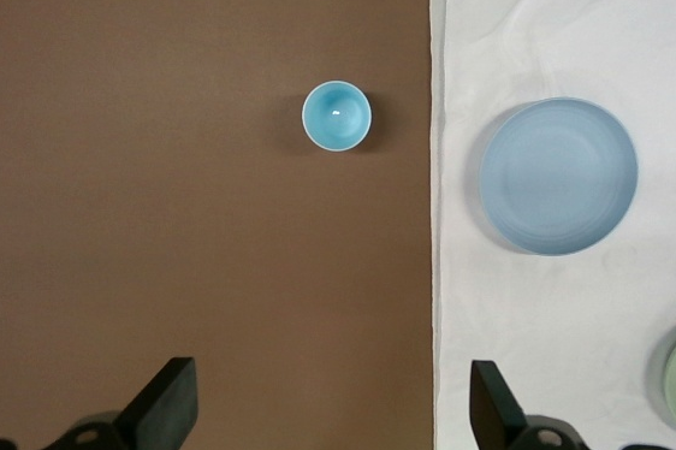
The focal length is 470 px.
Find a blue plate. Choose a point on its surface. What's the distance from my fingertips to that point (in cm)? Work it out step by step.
Where the fingertips would meet: at (332, 387), depth ~ 16.4 cm
Blue plate: at (557, 175), depth ~ 59.4 cm
Ahead = object depth - fingertip depth = 59.4 - 16.4 = 43.0 cm
Right of the fingertips ~ 26.0 cm
Down from the fingertips ~ -10.8 cm
Straight-line distance = sqrt(ahead**2 + right**2 + down**2) = sqrt(43.0**2 + 26.0**2 + (-10.8)**2) = 51.4 cm
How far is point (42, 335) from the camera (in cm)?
65.5
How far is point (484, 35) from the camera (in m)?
0.57
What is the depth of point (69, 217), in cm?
62.5
